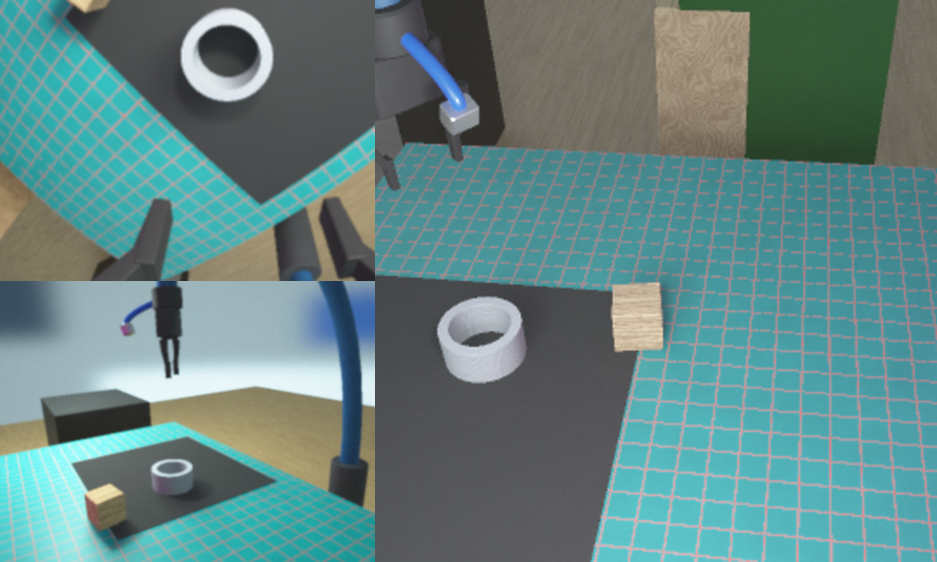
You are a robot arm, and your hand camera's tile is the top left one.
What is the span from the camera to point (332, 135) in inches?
15.33

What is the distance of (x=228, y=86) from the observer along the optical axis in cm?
34.1

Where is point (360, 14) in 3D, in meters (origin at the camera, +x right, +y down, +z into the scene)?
(0.215, -0.153, 0.298)

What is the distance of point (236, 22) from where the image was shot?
28.9 centimetres

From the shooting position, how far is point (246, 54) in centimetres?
35.1

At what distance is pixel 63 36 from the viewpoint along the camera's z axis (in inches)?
14.84

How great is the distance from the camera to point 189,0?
12.92 inches

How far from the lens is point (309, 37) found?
1.071 ft

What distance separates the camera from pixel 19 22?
376mm

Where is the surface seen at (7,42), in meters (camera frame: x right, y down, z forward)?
(-0.292, -0.143, 0.395)

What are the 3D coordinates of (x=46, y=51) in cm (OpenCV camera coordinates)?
(-21.3, -12.5, 39.3)

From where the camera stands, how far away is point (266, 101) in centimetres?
37.9
